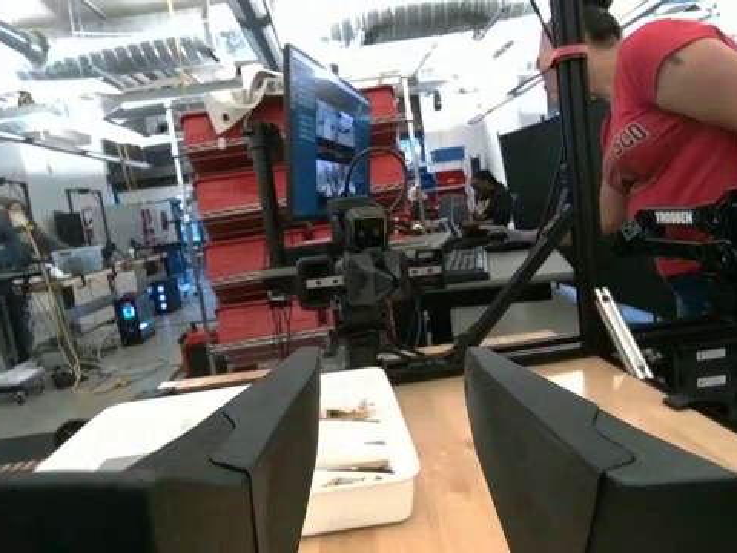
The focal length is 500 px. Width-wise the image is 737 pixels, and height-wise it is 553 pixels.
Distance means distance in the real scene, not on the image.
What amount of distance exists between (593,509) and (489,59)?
5.70 meters

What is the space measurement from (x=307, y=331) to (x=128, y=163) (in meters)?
3.86

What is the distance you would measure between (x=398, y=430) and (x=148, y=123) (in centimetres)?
580.5

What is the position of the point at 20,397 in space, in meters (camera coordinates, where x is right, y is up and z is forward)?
(-2.688, -0.932, 3.731)

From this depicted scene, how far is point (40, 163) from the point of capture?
504.5 cm

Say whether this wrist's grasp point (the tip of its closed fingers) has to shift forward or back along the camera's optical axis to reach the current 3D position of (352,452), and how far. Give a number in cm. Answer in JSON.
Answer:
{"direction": "forward", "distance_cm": 41.5}

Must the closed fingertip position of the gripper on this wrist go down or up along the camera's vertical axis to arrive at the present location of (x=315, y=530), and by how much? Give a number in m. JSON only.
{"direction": "down", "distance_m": 0.194}

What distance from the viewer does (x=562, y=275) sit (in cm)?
111.7

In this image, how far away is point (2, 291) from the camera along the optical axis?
3622 mm

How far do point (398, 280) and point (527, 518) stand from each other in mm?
469

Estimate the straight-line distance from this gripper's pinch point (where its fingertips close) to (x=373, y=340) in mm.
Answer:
653

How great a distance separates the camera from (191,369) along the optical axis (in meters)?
3.48

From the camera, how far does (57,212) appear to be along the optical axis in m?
4.90

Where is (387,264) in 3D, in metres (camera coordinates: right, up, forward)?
(0.022, 0.013, 0.588)

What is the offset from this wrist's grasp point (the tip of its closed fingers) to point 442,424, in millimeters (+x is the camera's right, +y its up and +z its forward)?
(83, -160, 494)

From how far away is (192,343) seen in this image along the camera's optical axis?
3458mm

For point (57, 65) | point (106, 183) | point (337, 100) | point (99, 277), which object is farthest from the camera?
point (106, 183)

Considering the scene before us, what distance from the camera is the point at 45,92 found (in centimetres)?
465.2

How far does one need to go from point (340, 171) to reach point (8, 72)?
4294 mm

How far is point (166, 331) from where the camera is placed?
520.6 cm

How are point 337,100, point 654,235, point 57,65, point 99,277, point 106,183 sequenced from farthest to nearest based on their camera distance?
point 106,183
point 99,277
point 57,65
point 337,100
point 654,235

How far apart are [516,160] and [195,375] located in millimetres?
3287

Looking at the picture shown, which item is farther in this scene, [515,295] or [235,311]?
[235,311]

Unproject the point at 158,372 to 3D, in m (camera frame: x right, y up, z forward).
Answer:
(-1.687, -0.772, 3.940)

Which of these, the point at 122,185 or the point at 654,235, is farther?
the point at 122,185

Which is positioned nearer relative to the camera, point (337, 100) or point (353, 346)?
point (353, 346)

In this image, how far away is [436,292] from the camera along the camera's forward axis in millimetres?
1183
